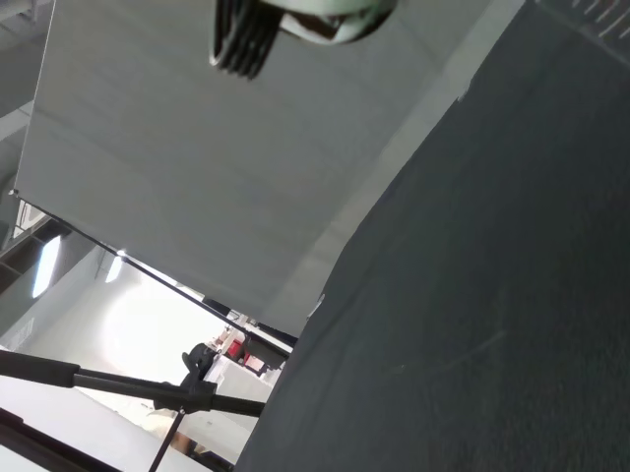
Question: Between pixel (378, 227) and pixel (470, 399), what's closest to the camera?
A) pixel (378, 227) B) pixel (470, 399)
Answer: B)

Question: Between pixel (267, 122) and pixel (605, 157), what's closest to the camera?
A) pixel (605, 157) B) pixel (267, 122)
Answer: A)

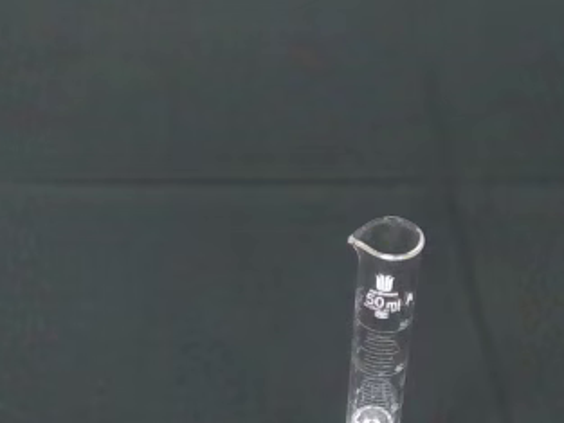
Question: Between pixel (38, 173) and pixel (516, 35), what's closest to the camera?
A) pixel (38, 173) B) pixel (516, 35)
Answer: A)

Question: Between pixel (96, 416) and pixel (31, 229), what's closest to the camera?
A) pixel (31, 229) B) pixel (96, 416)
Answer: B)

